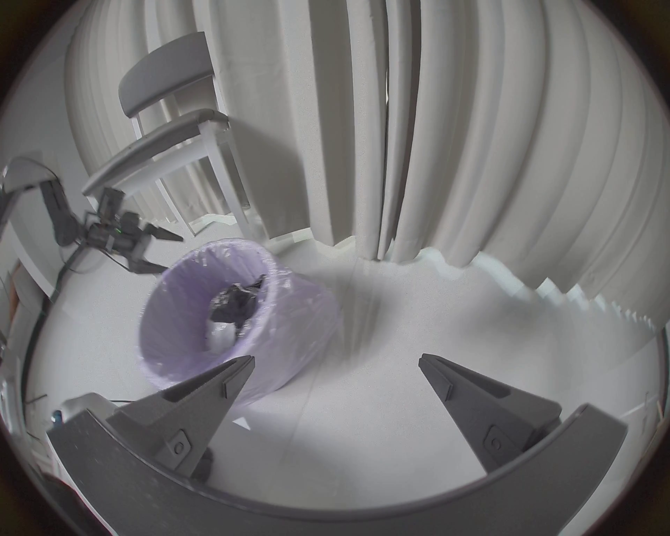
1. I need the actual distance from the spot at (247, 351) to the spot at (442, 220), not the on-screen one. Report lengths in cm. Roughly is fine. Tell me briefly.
They're about 52 centimetres apart.
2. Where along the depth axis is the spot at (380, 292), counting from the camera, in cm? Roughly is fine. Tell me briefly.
Approximately 46 centimetres.
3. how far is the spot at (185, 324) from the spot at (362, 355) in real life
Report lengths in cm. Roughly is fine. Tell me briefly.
My estimate is 35 centimetres.
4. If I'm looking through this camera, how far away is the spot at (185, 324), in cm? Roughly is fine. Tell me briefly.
25 centimetres, roughly.
